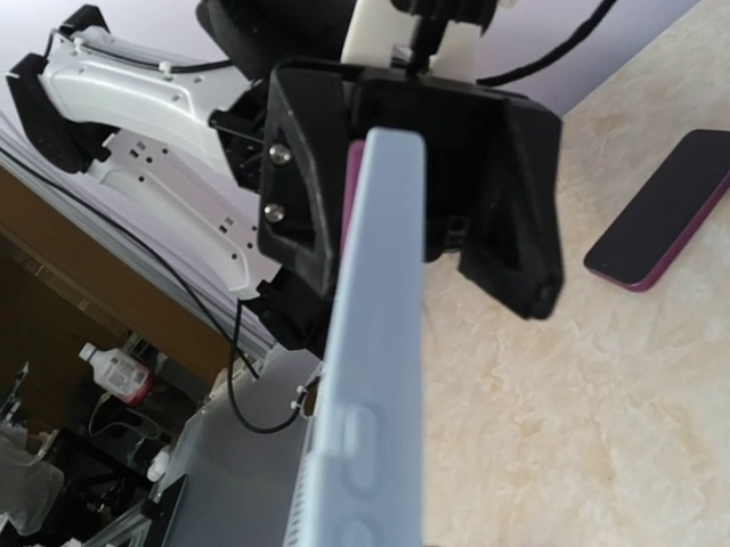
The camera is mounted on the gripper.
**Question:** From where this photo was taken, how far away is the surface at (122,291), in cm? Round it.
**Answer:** Around 167 centimetres.

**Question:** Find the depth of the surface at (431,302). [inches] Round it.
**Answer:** Depth: 24 inches.

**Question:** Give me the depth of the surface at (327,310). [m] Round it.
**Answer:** 0.58 metres, roughly.

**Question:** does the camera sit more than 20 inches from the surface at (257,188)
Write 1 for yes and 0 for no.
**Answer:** 0

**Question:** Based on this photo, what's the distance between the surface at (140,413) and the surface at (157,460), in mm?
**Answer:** That's roughly 106 millimetres.

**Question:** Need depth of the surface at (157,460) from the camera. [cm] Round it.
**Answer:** About 95 centimetres.

